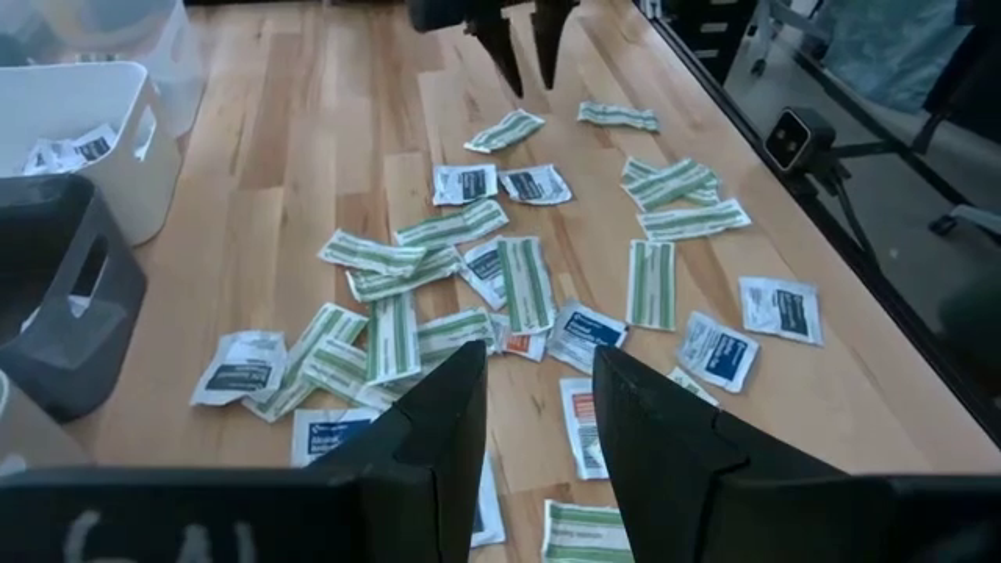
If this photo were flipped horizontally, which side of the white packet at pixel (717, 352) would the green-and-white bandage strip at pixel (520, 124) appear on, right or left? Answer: Right
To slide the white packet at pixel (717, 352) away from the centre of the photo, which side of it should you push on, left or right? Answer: Left
